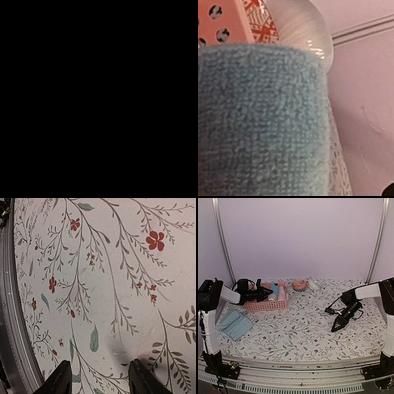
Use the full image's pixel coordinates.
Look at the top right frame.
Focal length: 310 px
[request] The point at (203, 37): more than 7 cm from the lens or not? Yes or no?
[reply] yes
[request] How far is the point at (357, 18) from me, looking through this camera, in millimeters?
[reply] 805 mm
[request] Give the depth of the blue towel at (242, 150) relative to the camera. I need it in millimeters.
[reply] 72 mm
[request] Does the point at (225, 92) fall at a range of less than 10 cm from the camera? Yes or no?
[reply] yes
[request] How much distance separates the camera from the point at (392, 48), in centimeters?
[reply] 84.7 cm
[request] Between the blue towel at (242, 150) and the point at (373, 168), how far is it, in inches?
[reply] 32.5 in
